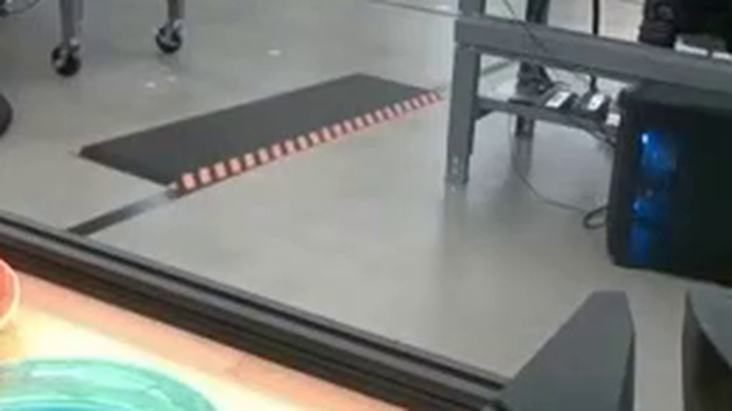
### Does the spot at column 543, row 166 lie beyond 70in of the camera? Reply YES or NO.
YES

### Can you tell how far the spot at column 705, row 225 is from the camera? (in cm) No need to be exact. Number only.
238

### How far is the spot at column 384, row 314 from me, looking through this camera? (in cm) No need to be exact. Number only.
229

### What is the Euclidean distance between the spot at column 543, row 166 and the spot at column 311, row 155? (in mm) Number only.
823

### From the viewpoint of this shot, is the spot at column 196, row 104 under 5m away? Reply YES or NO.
YES

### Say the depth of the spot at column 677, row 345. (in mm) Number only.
2158

